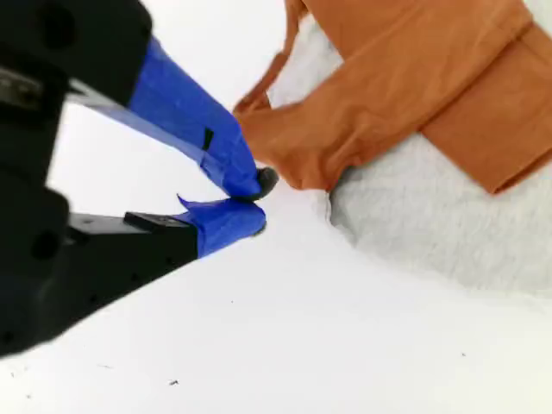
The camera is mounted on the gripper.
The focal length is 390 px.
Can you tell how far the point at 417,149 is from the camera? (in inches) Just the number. 7.9
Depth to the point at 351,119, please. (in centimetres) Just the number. 19.8
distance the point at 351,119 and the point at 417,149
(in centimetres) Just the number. 3.8
